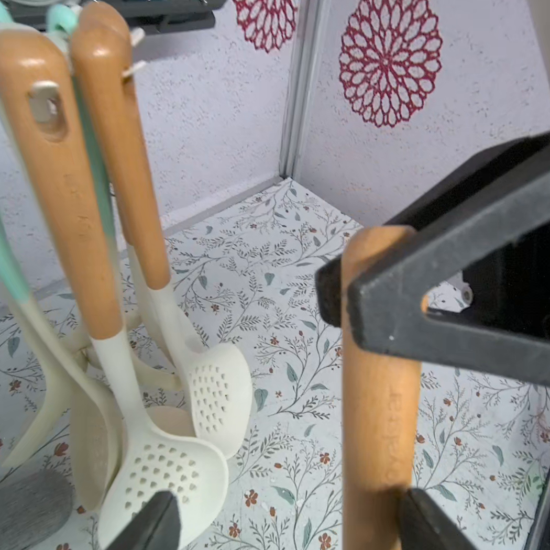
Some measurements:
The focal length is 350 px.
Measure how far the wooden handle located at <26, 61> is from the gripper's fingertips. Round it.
It's 15 cm.
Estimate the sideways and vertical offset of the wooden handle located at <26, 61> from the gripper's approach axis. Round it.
Move 8 cm to the left and 10 cm up.
